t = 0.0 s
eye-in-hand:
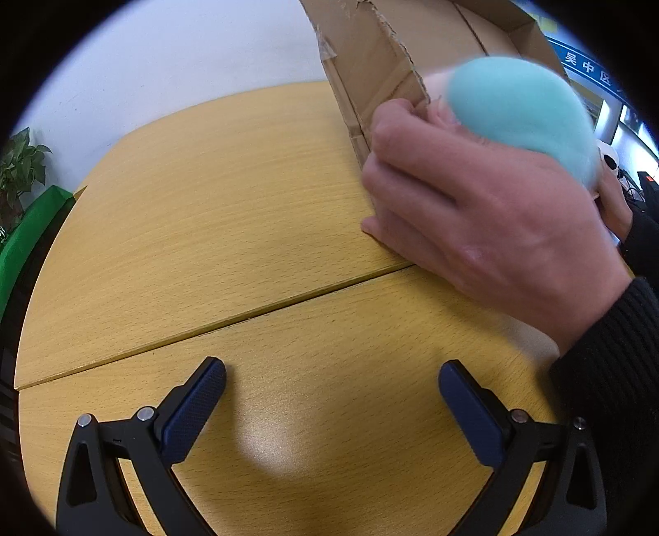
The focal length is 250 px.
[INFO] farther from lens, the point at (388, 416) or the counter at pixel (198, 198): The counter at pixel (198, 198).
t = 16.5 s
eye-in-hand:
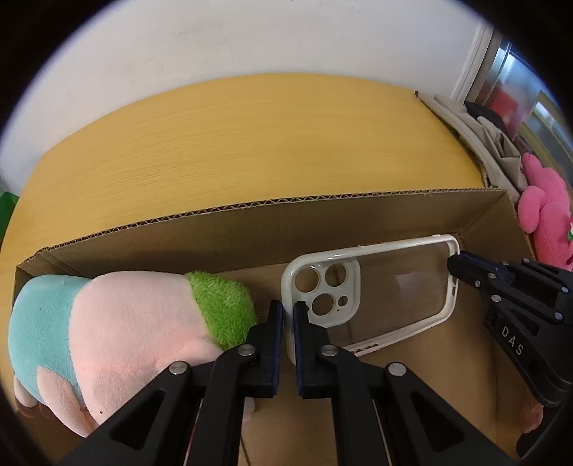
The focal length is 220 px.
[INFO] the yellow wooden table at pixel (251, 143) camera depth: 24.8 centimeters.
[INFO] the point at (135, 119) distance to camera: 29.4 centimeters.
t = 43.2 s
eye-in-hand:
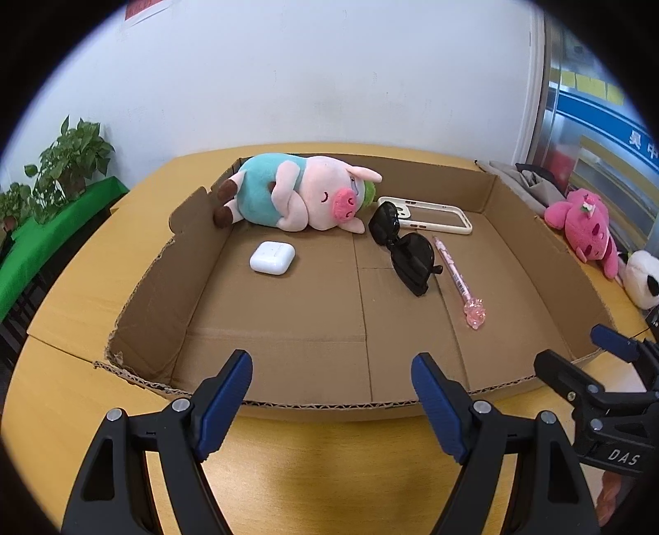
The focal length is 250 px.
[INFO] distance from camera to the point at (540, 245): 25.3 centimeters.
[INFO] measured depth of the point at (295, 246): 31.5 centimeters.
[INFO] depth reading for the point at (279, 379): 19.4 centimeters.
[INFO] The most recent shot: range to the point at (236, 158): 63.6 centimeters.
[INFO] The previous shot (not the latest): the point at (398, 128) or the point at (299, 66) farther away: The point at (299, 66).
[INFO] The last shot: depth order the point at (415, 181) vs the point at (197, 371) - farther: The point at (415, 181).
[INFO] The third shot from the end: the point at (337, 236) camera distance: 16.9 centimeters.
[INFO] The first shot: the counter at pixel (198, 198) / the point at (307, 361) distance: 18.4 centimeters.
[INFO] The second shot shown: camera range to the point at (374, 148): 25.8 centimeters.
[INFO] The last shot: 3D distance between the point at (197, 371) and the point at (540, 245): 43.1 centimeters.
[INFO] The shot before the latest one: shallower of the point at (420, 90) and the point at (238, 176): The point at (238, 176).
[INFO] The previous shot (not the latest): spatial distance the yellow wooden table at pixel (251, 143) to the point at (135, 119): 28.2 centimeters.
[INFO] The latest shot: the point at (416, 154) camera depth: 67.1 centimeters.
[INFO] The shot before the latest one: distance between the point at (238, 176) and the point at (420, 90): 60.5 centimeters.
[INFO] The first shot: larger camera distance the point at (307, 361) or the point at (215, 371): The point at (307, 361).
